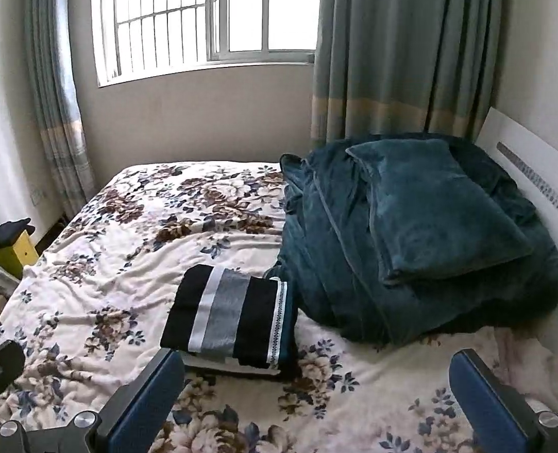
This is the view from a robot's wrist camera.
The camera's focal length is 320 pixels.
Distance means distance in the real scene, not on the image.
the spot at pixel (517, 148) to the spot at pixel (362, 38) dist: 32.9 inches
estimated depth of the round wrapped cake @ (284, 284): Not in view
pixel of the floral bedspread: (123, 239)
